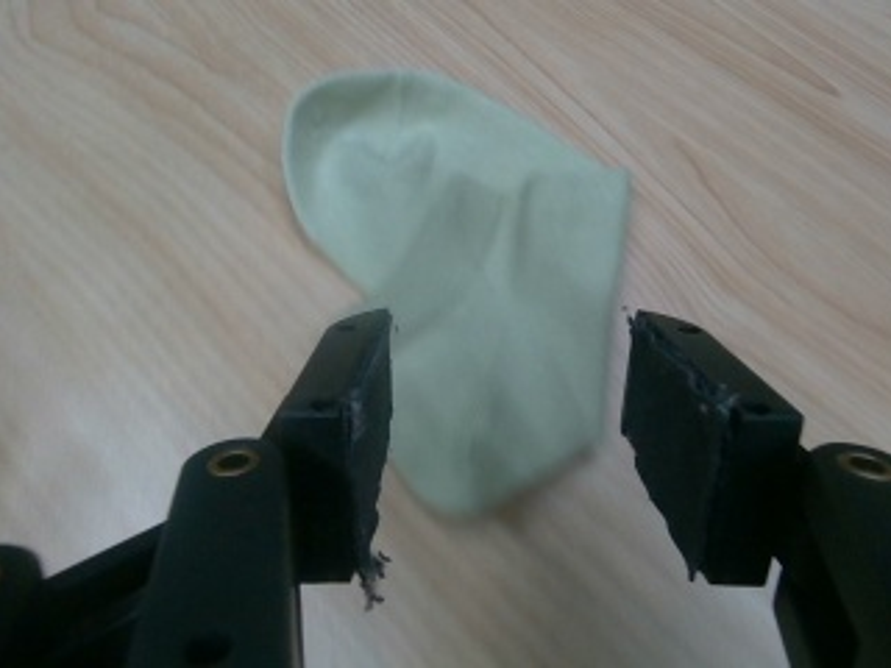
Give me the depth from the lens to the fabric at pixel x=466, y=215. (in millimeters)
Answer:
177 mm
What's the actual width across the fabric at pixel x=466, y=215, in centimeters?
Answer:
7.8 cm
